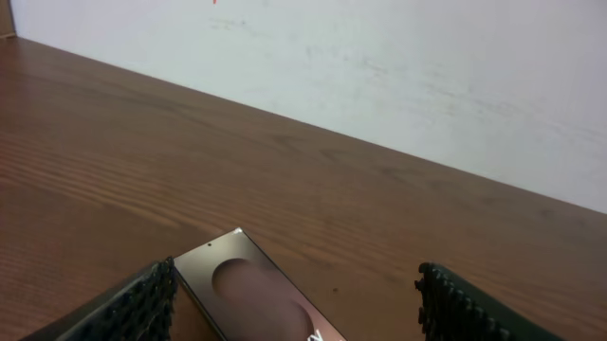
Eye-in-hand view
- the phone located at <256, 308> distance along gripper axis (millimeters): 104
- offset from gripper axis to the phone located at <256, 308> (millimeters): 40 to the left, then 138 down
